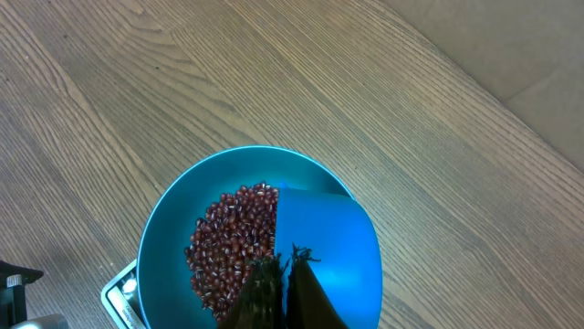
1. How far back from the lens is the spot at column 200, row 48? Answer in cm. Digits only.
37
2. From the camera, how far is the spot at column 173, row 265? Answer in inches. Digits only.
9
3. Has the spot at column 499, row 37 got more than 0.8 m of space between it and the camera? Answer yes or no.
No
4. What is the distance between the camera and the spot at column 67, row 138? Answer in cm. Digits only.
33
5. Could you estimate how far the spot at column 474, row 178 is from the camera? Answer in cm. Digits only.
34
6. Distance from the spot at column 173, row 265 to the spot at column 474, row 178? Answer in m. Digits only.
0.33
